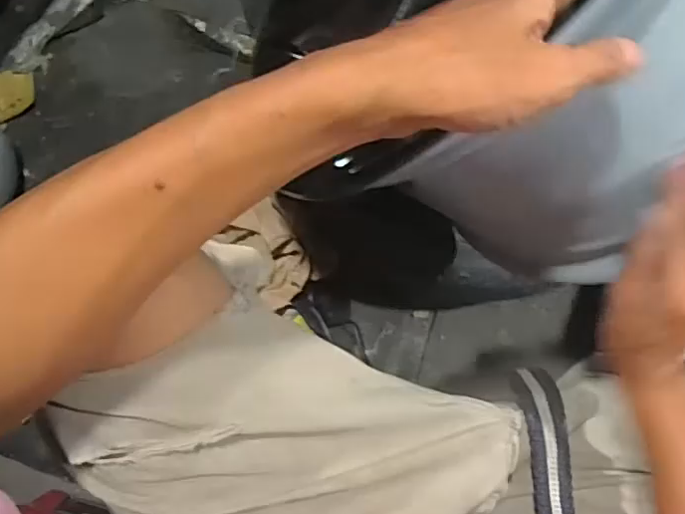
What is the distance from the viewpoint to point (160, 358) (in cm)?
28.0

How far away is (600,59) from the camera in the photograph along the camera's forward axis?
0.786 feet

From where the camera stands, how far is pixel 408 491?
1.248 feet

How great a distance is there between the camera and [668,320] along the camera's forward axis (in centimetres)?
35.1

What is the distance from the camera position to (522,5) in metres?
0.23

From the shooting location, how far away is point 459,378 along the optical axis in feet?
2.52

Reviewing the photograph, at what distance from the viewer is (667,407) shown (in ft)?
1.19

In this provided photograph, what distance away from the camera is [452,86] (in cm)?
21.4

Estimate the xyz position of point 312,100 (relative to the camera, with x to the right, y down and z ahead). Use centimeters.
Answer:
(-1.2, -5.4, 20.8)

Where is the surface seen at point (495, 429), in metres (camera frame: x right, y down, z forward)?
(0.111, 0.127, 0.427)

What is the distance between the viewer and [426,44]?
0.21 metres
